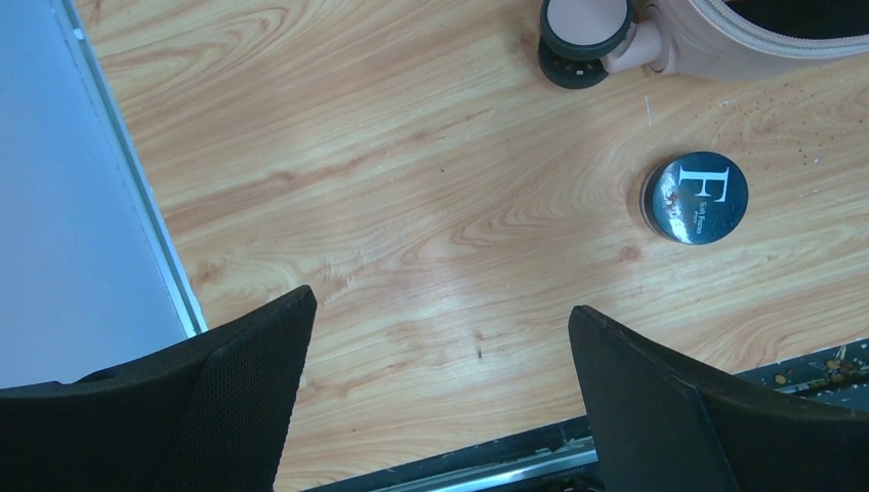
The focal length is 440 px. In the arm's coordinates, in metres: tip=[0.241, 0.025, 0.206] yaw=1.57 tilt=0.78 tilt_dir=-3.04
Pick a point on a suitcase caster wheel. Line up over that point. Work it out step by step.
Suitcase caster wheel: at (571, 74)
Going straight down, the gripper lands at: (469, 249)
Offset right in the picture ≈ 0.067 m
Offset up in the picture ≈ 0.123 m
Picture right, in the arm's axes = (cos(yaw), sin(yaw)) = (cos(1.57), sin(1.57)) = (0.001, 1.000)
Picture up, in the arm's axes = (-sin(yaw), cos(yaw)) = (-1.000, 0.001)
Move = offset right × picture right + offset up × picture up = 0.067 × (0.001, 1.000) + 0.123 × (-1.000, 0.001) = (-0.123, 0.067) m
Goal = tip + move = (0.241, 0.025) + (-0.123, 0.067) = (0.118, 0.092) m
Length of the move = √((-0.123)² + 0.067²) = 0.140 m
Lined up to begin with (within 0.02 m)? 0.140 ≥ 0.02, so no
